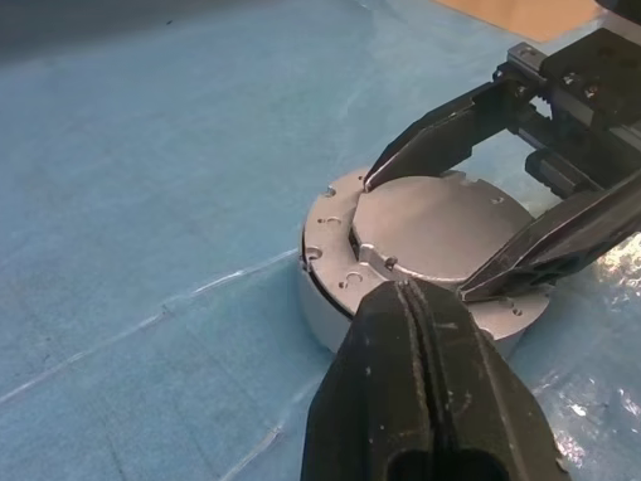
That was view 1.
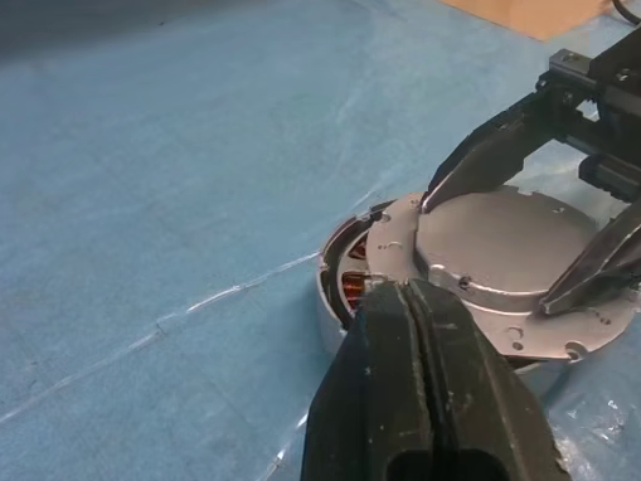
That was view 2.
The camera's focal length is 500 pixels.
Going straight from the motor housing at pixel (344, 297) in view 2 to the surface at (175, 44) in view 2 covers 26cm.
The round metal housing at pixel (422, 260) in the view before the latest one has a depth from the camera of 16cm.
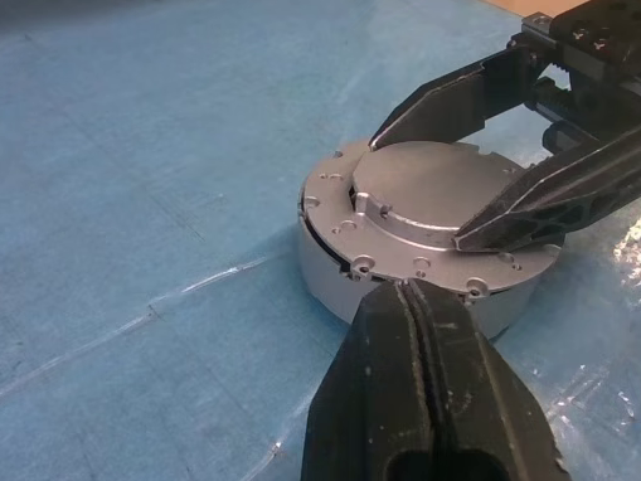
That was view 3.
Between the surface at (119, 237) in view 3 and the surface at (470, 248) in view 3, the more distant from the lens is the surface at (119, 237) in view 3.
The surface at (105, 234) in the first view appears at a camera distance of 22cm.
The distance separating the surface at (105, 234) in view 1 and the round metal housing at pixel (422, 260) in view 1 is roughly 14cm.
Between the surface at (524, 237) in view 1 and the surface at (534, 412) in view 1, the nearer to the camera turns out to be the surface at (534, 412) in view 1.
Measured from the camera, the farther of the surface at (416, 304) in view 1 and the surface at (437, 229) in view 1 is the surface at (437, 229) in view 1.
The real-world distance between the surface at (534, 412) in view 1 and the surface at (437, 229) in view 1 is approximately 11cm.
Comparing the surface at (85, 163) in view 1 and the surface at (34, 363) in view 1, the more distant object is the surface at (85, 163) in view 1.
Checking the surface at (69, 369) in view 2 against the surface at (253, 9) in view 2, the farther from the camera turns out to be the surface at (253, 9) in view 2.
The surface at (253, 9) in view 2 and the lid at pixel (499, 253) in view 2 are 33cm apart.
